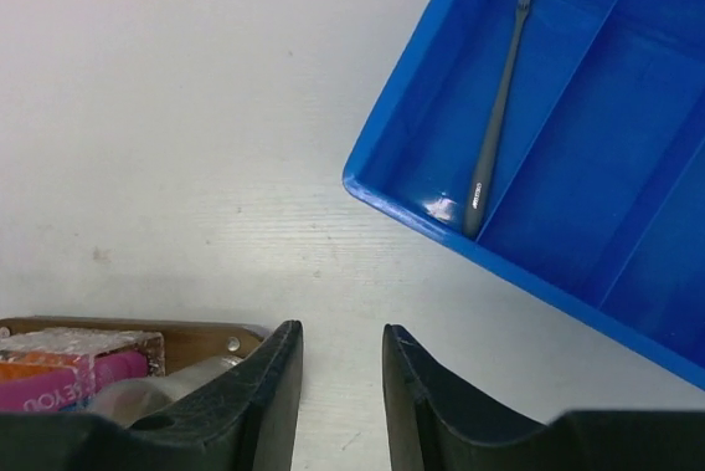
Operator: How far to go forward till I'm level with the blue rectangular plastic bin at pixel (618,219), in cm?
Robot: 16.8 cm.
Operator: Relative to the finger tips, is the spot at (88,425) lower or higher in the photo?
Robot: Lower.
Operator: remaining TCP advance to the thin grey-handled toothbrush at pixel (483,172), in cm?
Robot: 20.3 cm.
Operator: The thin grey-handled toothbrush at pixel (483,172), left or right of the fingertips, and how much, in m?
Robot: Right by 0.101 m.
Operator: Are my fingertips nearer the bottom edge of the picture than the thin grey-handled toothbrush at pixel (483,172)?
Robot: Yes.
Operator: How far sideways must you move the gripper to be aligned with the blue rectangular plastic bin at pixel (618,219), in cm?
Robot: Right by 19.3 cm.
